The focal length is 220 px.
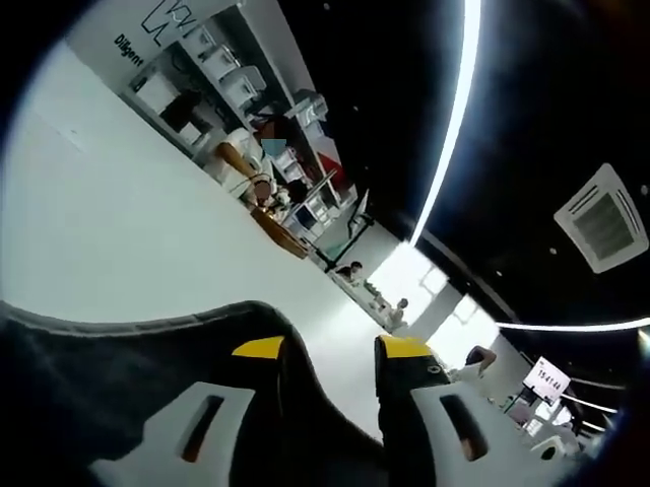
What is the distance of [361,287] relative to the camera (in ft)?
11.191

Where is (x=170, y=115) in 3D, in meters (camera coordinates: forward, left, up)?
(1.318, 1.472, 1.186)

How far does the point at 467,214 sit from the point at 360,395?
3621 millimetres

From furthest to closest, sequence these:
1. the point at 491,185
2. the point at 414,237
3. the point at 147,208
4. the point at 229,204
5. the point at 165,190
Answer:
the point at 414,237 → the point at 491,185 → the point at 229,204 → the point at 165,190 → the point at 147,208

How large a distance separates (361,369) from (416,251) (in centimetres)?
574.2

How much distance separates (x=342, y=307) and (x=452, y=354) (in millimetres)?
5652

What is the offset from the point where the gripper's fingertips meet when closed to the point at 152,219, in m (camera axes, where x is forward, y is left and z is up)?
(0.069, 0.209, 0.078)

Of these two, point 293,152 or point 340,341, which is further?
point 293,152

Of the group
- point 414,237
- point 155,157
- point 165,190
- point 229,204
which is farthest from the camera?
point 414,237

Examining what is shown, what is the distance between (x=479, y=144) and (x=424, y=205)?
66.43 inches

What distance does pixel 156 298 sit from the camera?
0.397ft

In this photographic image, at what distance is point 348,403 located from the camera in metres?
0.208

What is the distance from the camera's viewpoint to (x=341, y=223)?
5656 mm

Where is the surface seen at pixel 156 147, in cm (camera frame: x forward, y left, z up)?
(41.2, 48.0, 26.6)

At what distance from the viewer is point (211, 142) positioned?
118.5 cm

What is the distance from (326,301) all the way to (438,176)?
2.419m

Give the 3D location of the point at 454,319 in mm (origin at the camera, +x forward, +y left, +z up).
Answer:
(4862, -3429, -2082)

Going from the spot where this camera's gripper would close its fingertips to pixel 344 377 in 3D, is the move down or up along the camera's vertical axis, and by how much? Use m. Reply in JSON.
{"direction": "down", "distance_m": 0.149}

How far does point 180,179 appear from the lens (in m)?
0.421

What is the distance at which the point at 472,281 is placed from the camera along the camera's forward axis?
422.7 centimetres

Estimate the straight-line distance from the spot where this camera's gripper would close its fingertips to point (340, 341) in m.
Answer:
0.345

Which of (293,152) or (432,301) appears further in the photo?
(432,301)

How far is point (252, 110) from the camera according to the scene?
7.386ft

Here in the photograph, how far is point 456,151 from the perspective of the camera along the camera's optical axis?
2193mm

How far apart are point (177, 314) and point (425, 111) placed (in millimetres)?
2699

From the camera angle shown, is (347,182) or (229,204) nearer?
(229,204)

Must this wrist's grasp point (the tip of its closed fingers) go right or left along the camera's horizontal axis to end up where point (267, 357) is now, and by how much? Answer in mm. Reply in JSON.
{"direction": "left", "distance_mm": 25}
